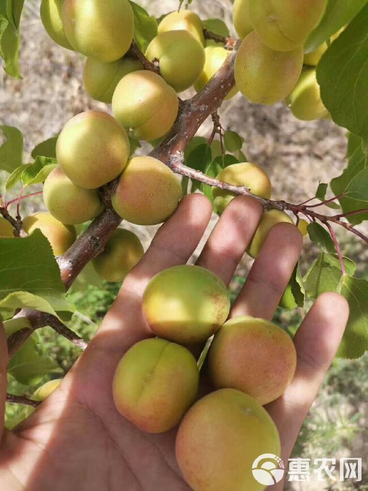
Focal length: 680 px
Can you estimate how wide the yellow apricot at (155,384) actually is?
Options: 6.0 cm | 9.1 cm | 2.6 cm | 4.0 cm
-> 4.0 cm
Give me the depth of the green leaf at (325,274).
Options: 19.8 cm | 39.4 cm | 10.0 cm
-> 39.4 cm
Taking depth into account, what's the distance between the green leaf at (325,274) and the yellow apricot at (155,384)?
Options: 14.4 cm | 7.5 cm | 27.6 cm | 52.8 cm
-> 14.4 cm
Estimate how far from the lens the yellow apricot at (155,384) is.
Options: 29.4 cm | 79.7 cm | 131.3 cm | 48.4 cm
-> 29.4 cm
